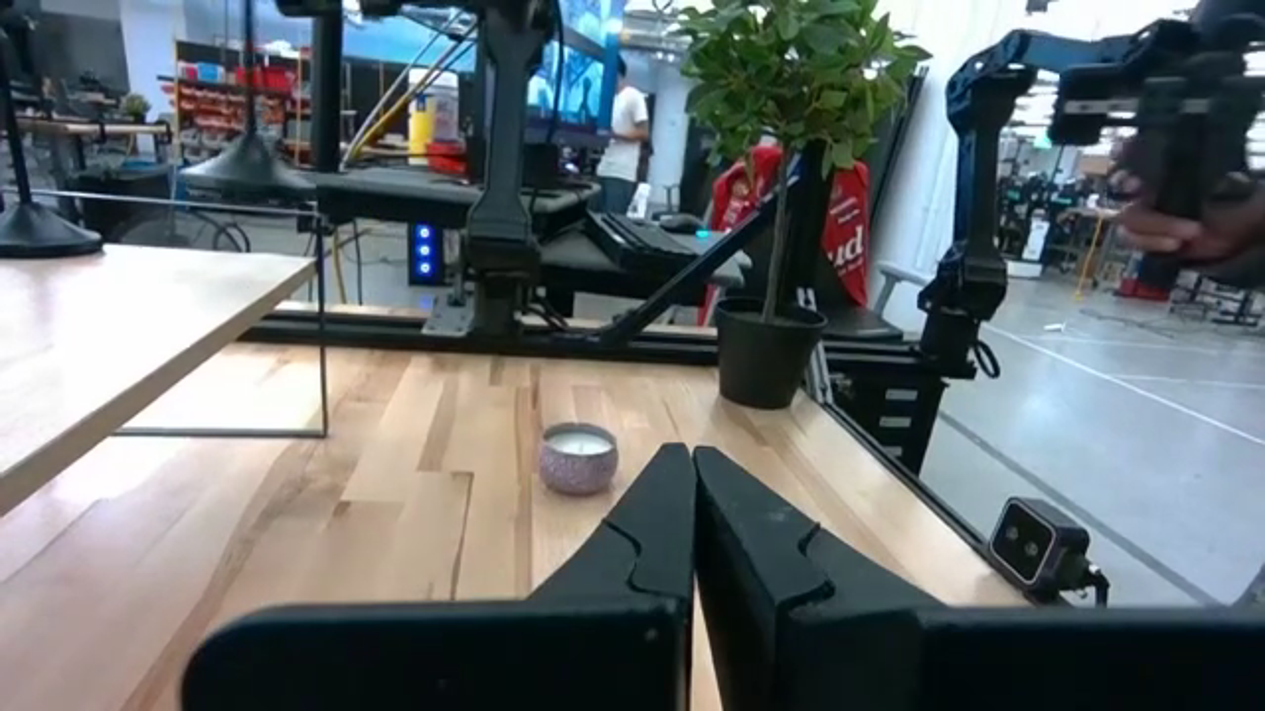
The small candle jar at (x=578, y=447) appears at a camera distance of 572 mm.
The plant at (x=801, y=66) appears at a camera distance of 663 mm.
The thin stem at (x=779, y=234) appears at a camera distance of 772 mm.
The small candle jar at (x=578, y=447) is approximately 68 mm in width.
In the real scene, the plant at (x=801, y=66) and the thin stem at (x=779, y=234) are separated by 188 mm, point to point.
